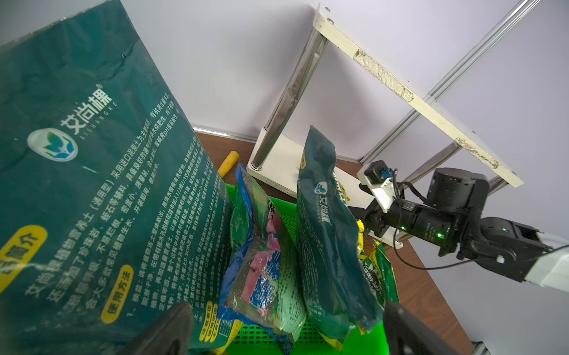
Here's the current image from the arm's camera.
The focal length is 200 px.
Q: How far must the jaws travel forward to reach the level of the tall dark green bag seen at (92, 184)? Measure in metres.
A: 0.043 metres
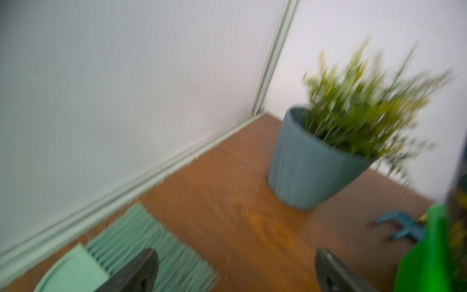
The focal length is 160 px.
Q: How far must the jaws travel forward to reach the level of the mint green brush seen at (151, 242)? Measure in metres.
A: 0.056 metres
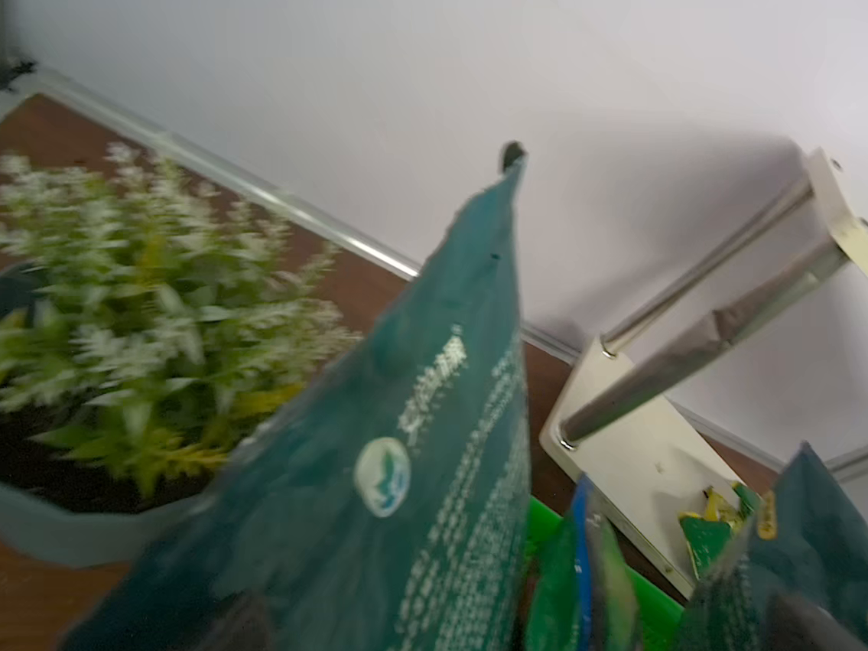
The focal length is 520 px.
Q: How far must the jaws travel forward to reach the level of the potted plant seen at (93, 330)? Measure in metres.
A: 0.098 metres
